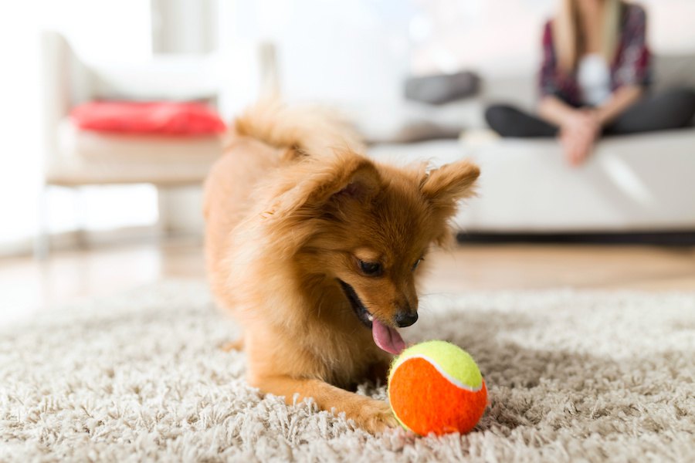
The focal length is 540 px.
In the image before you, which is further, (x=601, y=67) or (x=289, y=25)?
(x=289, y=25)

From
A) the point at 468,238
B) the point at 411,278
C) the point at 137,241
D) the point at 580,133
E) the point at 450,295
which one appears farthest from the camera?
the point at 137,241

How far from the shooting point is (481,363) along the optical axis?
56.9 inches

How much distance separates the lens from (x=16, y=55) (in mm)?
4152

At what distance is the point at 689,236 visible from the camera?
3.85m

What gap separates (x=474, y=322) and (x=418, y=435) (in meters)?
0.97

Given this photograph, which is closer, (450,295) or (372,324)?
(372,324)

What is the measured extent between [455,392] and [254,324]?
1.97ft

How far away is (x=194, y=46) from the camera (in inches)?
245

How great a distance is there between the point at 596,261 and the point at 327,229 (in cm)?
272

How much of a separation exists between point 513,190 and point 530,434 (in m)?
3.16

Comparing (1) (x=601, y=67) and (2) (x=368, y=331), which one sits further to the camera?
(1) (x=601, y=67)

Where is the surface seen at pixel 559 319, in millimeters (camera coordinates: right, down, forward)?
(771, 322, 1956)

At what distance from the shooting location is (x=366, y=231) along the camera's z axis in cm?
119

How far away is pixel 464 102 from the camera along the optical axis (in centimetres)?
498

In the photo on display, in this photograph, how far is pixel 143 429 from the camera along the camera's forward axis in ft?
3.52

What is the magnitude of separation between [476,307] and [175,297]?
1.34m

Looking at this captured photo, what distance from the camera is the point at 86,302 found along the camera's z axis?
2.34m

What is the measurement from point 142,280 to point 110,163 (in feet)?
3.83

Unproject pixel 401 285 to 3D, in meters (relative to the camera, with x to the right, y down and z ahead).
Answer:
(0.12, 0.12, 1.21)

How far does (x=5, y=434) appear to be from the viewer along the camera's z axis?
1.07 metres

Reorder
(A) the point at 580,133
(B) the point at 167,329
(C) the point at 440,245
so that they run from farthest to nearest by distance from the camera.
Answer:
(A) the point at 580,133 → (B) the point at 167,329 → (C) the point at 440,245

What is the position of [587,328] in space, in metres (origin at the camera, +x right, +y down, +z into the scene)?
(0.81, 0.33, 1.82)
